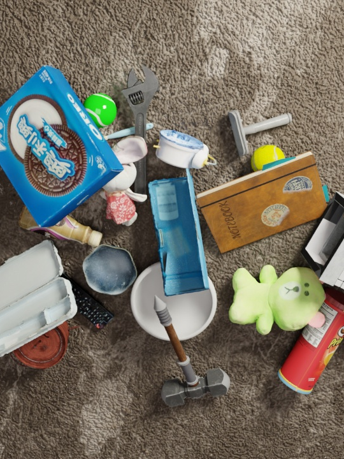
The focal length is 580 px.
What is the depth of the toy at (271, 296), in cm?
119.3
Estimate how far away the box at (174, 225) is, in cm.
111.5
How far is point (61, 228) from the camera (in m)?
1.161
